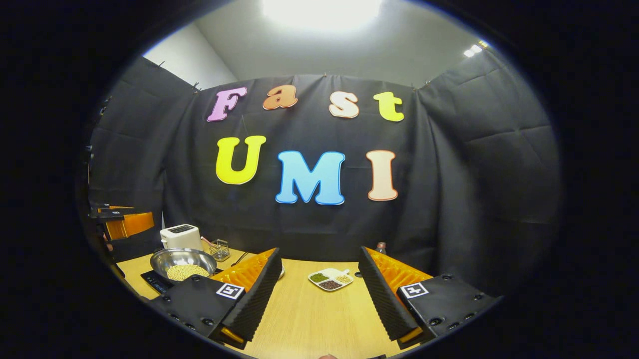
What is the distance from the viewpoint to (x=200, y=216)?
80.3cm

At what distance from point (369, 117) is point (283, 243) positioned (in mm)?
949

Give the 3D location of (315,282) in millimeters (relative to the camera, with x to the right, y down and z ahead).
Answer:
(-18, 447, 519)

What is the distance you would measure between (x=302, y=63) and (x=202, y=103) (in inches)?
59.14

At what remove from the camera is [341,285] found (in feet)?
1.636

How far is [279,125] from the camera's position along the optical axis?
867mm

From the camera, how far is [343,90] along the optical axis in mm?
891

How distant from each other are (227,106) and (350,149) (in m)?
0.937

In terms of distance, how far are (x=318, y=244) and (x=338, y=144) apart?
61.2 centimetres

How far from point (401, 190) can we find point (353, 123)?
50.8 centimetres

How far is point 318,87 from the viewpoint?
2.950ft

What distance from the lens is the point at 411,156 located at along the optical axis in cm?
81.0

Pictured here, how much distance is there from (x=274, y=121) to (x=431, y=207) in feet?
3.424

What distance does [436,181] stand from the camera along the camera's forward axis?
27.71 inches

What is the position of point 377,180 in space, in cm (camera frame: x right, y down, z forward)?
(30.0, -1.7, 80.9)

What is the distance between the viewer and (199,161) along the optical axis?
83.8cm

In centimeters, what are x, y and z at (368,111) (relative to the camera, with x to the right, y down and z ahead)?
(29.3, -49.9, 86.4)

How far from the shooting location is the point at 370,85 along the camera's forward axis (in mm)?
894
